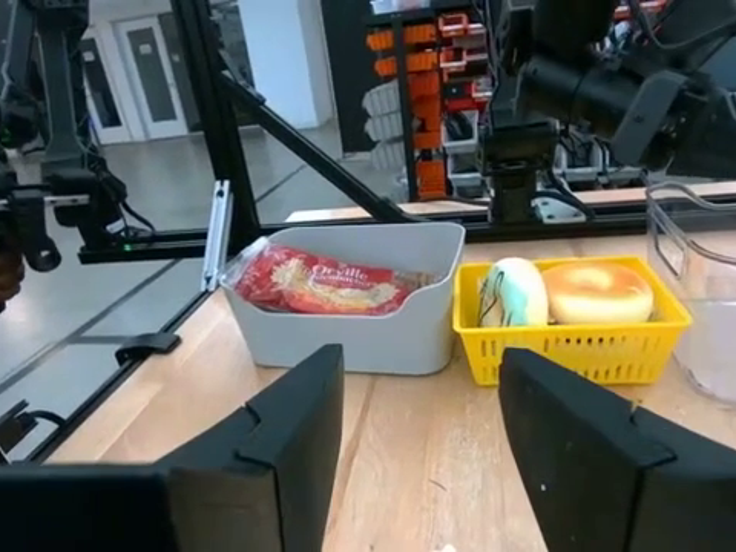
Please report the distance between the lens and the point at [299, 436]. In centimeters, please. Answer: 6.7 cm.
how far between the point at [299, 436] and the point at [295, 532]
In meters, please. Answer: 0.013 m.
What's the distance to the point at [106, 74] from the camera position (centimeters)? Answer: 484.2 cm.
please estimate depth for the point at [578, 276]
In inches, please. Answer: 14.5 in.
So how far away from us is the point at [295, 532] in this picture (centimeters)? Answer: 6.7 cm.
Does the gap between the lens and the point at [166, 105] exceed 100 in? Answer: Yep.
